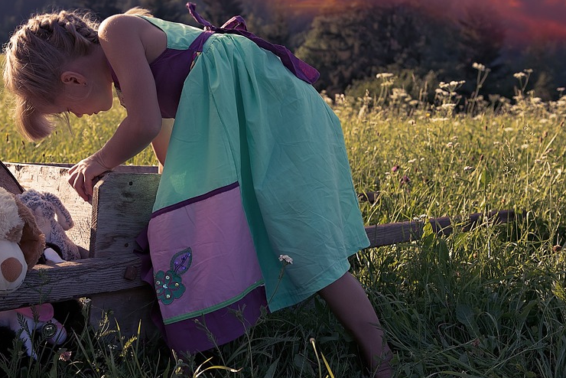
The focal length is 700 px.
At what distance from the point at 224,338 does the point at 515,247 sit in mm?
1672

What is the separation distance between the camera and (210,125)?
2.51 m

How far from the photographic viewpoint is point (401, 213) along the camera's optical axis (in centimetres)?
378

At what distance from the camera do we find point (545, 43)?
4496 cm

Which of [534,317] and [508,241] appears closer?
[534,317]

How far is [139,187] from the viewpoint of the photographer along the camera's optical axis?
2.43 m

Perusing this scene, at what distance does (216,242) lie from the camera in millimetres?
2425

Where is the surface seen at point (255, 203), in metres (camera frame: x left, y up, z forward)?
(0.11, -0.05, 2.61)

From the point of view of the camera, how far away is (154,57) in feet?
8.52

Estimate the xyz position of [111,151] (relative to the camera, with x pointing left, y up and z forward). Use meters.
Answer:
(0.62, 0.14, 2.48)

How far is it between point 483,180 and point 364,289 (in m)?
1.50

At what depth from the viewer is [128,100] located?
2469 mm

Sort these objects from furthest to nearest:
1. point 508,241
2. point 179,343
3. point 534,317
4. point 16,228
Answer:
point 508,241 → point 534,317 → point 179,343 → point 16,228

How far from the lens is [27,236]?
6.88 feet

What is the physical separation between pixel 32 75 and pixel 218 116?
0.71 meters

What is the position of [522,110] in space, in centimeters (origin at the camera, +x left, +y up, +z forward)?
(-203, 67, 615)

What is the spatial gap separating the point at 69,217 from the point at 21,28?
0.77m

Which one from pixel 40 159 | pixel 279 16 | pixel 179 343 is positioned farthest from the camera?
pixel 279 16

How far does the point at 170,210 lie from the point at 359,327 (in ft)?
2.68

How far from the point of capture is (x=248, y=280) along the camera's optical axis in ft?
8.20

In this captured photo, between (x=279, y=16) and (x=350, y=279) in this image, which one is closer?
(x=350, y=279)

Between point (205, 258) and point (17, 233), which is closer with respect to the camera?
point (17, 233)

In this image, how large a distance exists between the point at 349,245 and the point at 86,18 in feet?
4.54
